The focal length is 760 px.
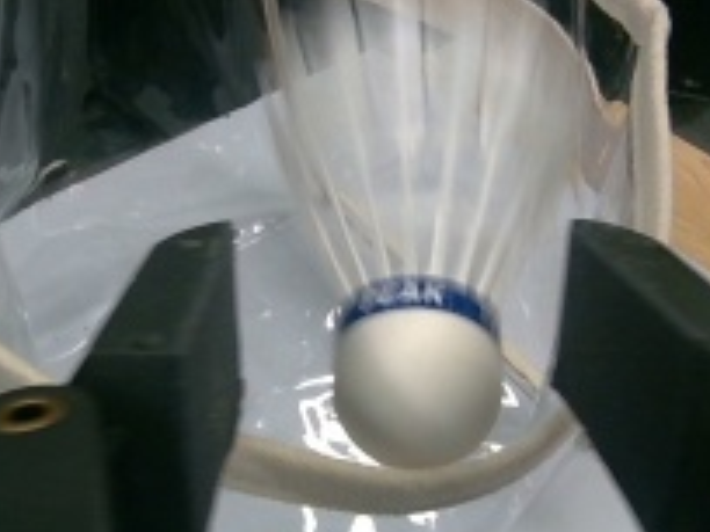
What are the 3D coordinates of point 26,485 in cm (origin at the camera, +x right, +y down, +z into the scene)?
(-2.7, 1.8, 6.2)

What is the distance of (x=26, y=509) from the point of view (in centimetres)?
5.9

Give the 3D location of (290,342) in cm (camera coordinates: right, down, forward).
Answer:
(-3.2, 3.9, 37.9)

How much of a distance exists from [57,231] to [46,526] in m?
0.403

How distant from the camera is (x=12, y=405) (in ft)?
0.236

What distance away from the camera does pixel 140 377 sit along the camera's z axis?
7.6cm

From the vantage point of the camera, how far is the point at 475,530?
30.6 cm

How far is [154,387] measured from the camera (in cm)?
7.7

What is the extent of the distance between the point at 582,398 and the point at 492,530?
0.736 feet

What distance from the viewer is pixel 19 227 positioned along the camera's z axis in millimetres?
434

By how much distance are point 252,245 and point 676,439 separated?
0.354m

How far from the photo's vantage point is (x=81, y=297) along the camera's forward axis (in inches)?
15.78

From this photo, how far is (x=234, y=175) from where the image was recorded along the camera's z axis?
465mm

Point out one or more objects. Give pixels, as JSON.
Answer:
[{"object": "shuttlecock", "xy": [412, 380]}]
